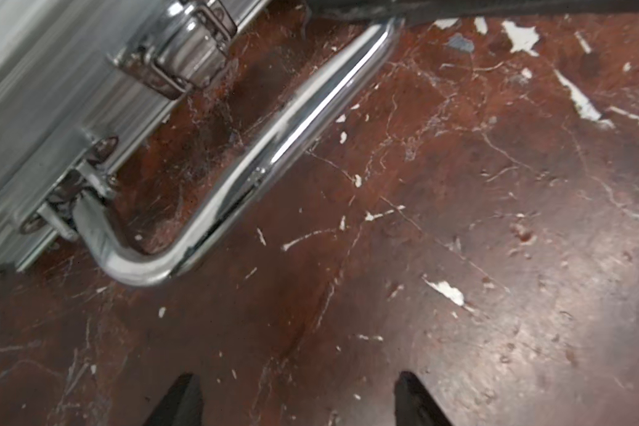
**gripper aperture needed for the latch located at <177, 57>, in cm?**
2.8cm

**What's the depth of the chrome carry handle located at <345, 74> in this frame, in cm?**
10.3cm

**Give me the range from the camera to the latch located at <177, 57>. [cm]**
10.7cm

